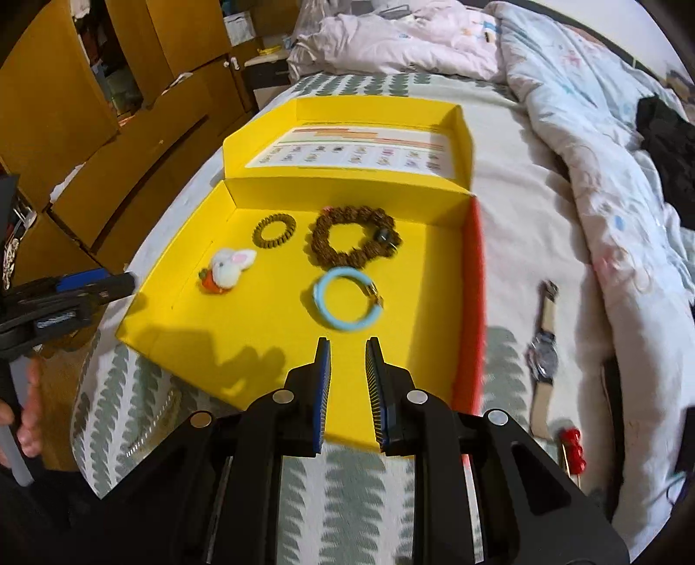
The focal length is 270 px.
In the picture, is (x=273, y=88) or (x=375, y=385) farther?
(x=273, y=88)

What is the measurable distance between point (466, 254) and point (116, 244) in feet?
3.51

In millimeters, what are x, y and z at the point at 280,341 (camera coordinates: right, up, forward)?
(-57, -57, 236)

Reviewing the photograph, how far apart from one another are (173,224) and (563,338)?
22.00 inches

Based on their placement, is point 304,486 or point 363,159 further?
point 363,159

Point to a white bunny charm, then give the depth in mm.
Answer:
(227, 264), 252 mm

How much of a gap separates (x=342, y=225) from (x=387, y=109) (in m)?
0.28

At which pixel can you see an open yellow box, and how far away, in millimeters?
(277, 330), 243 millimeters

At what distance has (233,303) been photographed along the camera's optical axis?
0.27 m

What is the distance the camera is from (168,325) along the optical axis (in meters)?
0.27

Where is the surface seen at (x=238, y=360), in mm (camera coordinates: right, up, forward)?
(-97, -76, 229)

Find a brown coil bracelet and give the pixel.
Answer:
(274,230)

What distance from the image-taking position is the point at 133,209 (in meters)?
0.76

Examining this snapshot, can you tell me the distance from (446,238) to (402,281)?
81 mm

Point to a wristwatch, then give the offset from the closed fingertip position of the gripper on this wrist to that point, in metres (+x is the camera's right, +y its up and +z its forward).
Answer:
(543, 356), offset (0.189, -0.037, 0.067)

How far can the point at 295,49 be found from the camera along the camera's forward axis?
2.211 feet

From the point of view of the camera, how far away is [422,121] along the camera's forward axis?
1.363 ft

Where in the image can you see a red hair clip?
[571,443]

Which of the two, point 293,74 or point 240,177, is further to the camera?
point 293,74

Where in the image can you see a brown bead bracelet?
(354, 237)

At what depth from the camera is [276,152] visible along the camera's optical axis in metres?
0.36

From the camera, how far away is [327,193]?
1.013 feet

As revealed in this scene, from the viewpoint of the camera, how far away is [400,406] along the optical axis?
0.250ft
